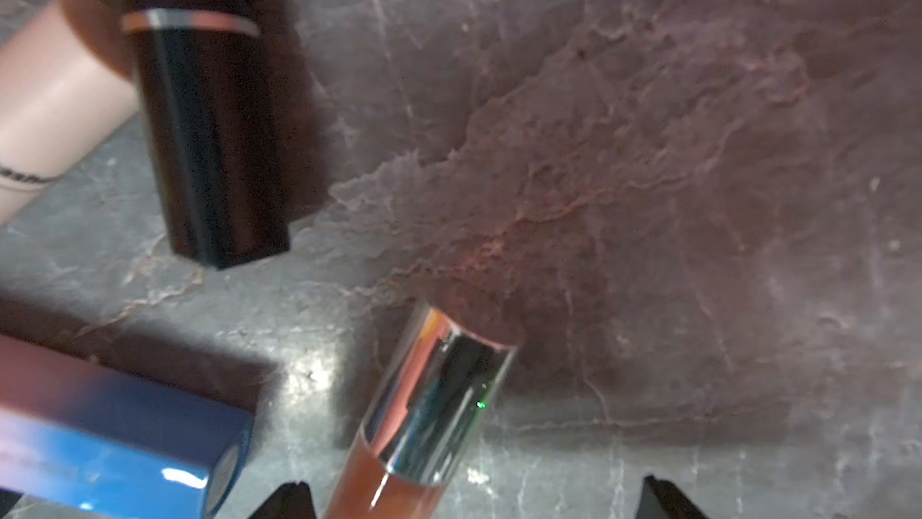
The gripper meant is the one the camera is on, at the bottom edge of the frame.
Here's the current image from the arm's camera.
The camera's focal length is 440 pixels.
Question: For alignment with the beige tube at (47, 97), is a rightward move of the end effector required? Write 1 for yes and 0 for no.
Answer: 0

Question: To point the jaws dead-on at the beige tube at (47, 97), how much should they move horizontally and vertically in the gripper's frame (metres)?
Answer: 0.072 left / 0.077 up

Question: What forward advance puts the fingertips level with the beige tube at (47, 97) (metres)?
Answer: 0.014

